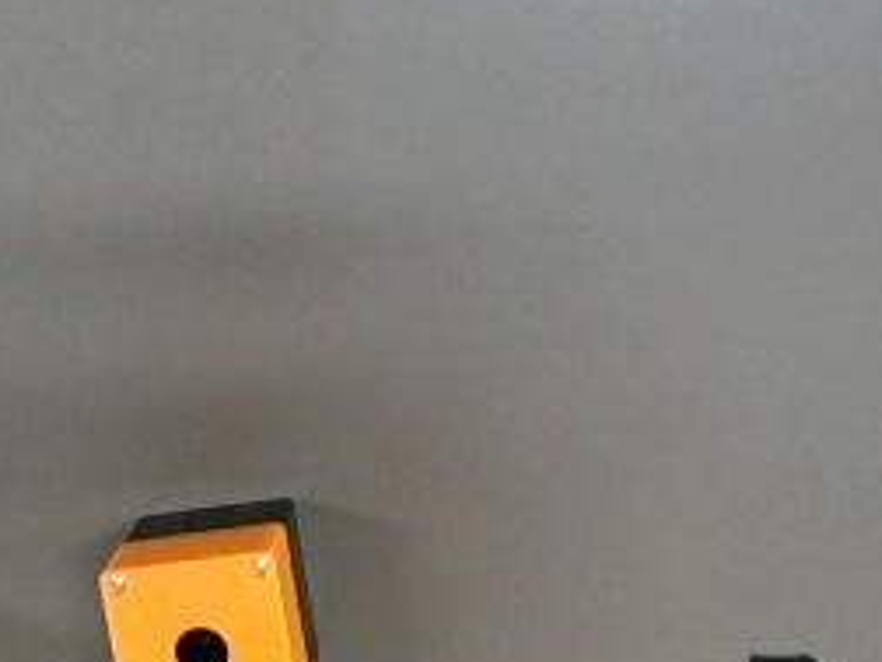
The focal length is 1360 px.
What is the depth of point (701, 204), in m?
0.581
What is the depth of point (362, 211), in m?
0.586
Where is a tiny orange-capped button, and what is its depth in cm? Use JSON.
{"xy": [208, 618], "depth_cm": 54.5}
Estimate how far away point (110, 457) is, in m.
0.603
